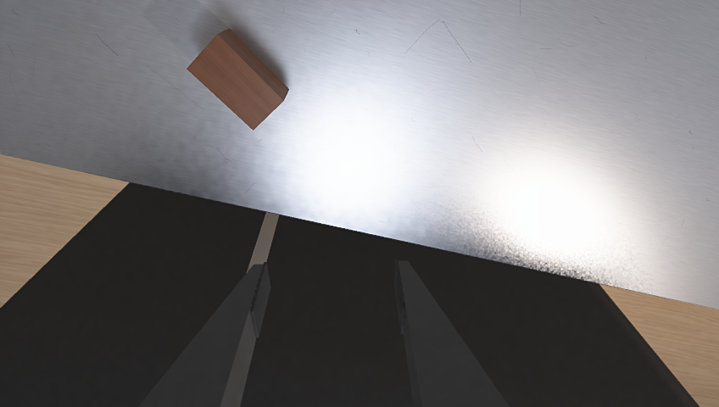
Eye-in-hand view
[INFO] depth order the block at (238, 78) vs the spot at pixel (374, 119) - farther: spot at pixel (374, 119)
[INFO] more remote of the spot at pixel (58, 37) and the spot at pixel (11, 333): spot at pixel (11, 333)
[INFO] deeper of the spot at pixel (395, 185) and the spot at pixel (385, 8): spot at pixel (395, 185)
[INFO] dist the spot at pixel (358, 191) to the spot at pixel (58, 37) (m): 0.249
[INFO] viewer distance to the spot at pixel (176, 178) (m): 0.341
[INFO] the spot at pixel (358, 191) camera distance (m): 0.353
